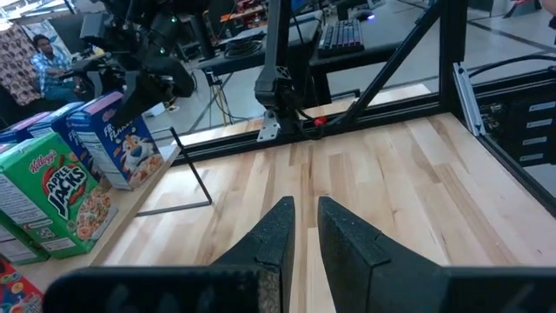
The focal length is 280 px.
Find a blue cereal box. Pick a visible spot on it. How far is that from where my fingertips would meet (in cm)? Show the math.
Where the fingertips would meet: at (306, 208), depth ~ 11.0 cm
Blue cereal box: at (122, 148), depth ~ 38.7 cm
Forward = object depth - fingertip depth = 38.7 - 11.0 = 27.7 cm
Right of the fingertips ~ -22.8 cm
Down from the fingertips ~ -3.4 cm
Total distance = sqrt(forward**2 + right**2 + down**2) = sqrt(27.7**2 + (-22.8)**2 + (-3.4)**2) = 36.0 cm
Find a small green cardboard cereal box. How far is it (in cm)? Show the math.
Location: (55, 203)
Edge pixels: (11, 148), (91, 249)
Apparent size = sqrt((91 - 11)**2 + (249 - 148)**2) = 129 px
Real size ~ 12.9 cm
Distance = focal length * real size / apparent size = 280 * 12.9 / 129 = 28.0 cm
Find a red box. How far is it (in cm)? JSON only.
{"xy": [22, 296], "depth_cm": 24.6}
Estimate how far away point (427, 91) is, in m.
0.695
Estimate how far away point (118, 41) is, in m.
0.378
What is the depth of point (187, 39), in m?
0.475
